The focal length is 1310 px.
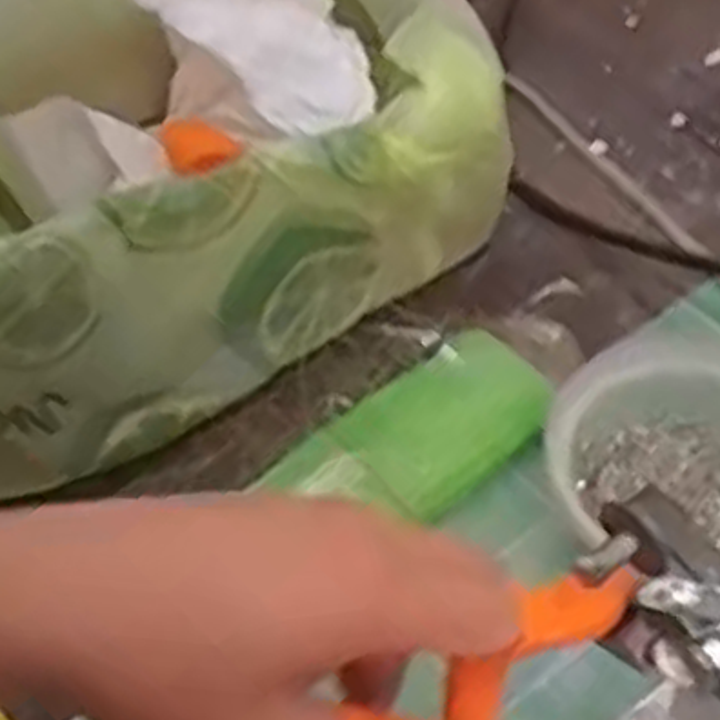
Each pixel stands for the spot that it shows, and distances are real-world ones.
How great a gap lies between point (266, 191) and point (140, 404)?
96mm

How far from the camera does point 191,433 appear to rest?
53.3 cm

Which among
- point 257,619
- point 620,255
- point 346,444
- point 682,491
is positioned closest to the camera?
point 257,619

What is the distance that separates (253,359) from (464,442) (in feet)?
0.311

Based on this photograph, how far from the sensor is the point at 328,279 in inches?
21.43

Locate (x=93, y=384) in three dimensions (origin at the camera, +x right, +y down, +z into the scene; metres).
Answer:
(-0.100, 0.010, 0.498)

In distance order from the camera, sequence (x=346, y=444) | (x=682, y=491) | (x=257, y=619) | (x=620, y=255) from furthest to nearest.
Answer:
(x=620, y=255), (x=346, y=444), (x=682, y=491), (x=257, y=619)

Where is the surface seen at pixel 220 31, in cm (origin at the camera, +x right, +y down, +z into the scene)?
(-5.6, -13.2, 54.5)

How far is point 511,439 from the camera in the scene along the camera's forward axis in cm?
51.5

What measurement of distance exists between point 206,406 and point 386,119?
13.4 centimetres

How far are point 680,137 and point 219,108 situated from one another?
0.227 metres

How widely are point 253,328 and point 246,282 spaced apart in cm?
2.1

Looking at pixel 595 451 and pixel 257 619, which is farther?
pixel 595 451

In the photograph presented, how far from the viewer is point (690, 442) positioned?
493mm

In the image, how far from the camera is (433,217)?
0.538 m

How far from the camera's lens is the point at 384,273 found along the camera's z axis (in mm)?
555

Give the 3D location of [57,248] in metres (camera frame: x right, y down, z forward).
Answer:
(-0.106, -0.039, 0.469)

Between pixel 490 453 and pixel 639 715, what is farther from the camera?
pixel 490 453

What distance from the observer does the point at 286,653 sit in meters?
0.326

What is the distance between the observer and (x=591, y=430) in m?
0.492

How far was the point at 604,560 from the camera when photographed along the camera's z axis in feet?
1.153

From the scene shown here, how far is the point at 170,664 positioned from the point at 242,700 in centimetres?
2.3

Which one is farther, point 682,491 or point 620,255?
point 620,255
